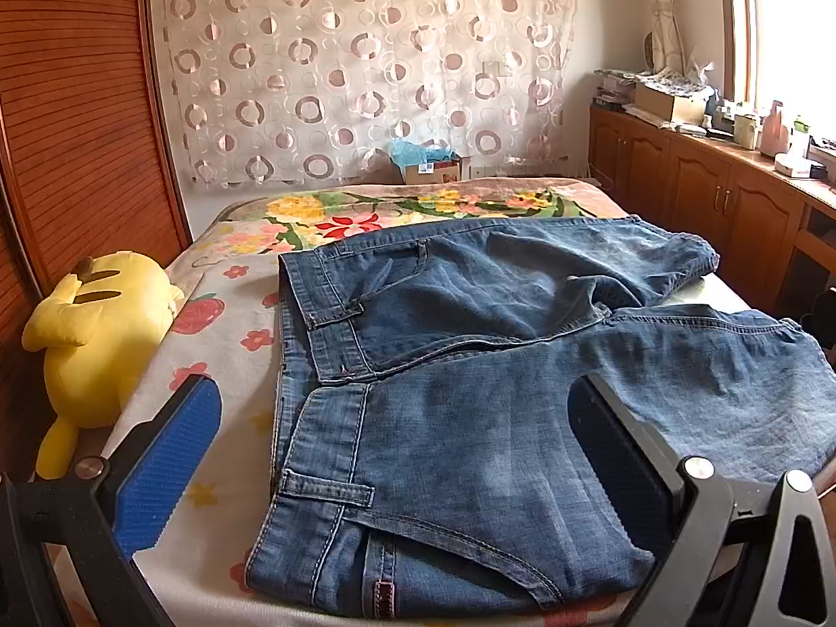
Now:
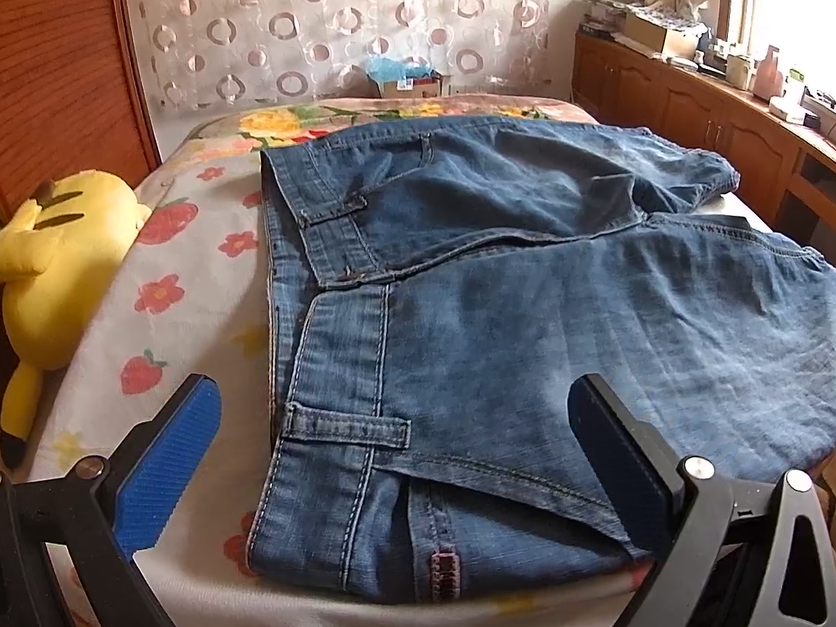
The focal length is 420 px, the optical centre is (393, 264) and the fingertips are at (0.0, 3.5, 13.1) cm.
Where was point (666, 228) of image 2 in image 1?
[623, 325]
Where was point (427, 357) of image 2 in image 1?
[394, 441]
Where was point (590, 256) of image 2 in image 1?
[545, 357]
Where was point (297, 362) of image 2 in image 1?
[293, 440]
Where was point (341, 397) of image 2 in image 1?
[323, 468]
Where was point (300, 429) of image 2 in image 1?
[291, 488]
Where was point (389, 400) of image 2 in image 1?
[360, 471]
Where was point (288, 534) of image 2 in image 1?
[277, 561]
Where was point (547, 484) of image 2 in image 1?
[475, 541]
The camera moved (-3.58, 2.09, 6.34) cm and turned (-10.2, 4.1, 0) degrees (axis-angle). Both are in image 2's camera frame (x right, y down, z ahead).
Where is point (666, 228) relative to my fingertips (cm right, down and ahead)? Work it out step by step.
Same point in image 1: (623, 325)
Lens distortion: too large to triangulate
Depth by eye ≈ 26.5 cm
Right of the camera ≈ 20.5 cm
Down from the camera ≈ -2.7 cm
From the fingertips = (right, down, depth) − fingertips = (20.5, -2.7, 26.5) − (0.0, 3.5, 13.1) = (20.5, -6.2, 13.4) cm
Between the fingers? no
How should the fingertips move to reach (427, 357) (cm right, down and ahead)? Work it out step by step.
Same point in image 1: (394, 441)
Lens distortion: small
With the camera's turn undone = (394, 441) rotated by (10.2, -4.1, 0) degrees = (365, 359)
Shift in x = 365 − 427 = -62 px
Pixels from centre = 365 − 393 = -28 px
Depth = (focal length × move right − pixels from centre × move ahead) / shift = (420 × (-3.58) − (-28) × 6.34) / (-62) = (-1503.6 − (-177.52)) / (-62) = -1326.08 / (-62) = 21.4 cm
Right of the camera = (x − centre x) × depth / focal length = (427 − 393) × 21.4 / 420 = 1.7 cm
Down from the camera = (y − centre y) × depth / focal length = (357 − 264) × 21.4 / 420 = 4.7 cm
From the fingertips = (right, down, depth) − fingertips = (1.7, 4.7, 21.4) − (0.0, 3.5, 13.1) = (1.7, 1.2, 8.3) cm
Between the fingers? no
